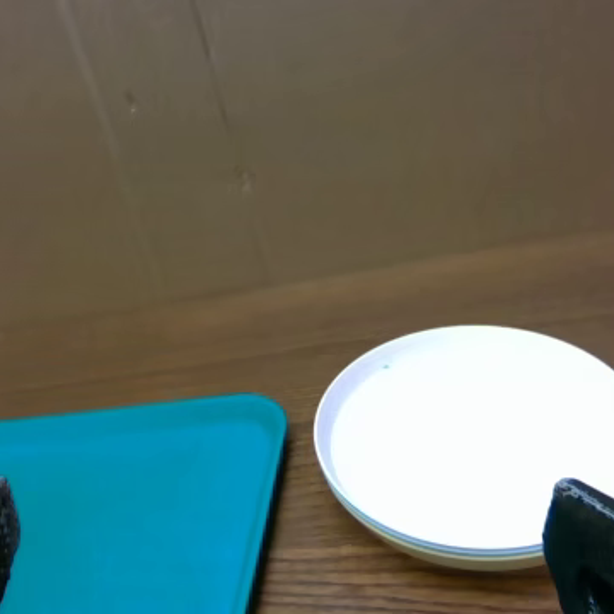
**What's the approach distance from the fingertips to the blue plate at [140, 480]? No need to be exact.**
Still 24 cm.

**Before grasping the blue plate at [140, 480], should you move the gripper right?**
no

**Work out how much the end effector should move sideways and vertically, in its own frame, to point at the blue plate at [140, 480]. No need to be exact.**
The gripper should go 10 cm left and 21 cm down.

